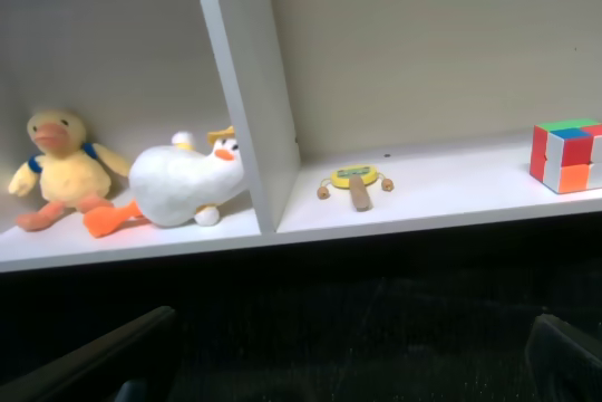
Query: For alignment with the colour cube near <576, 155>, what lateral step should the arm take?
Result: right: 19.3 cm
Query: State the distance between the gripper fingertips and the white plush duck near <177, 183>.
Result: 27.8 cm
Query: Is the yellow plush duck near <54, 165> left or right of the gripper, and by how much?
Result: left: 32.7 cm
Query: distance from fingertips to the small green rattle drum near <356, 183>?
Result: 28.7 cm
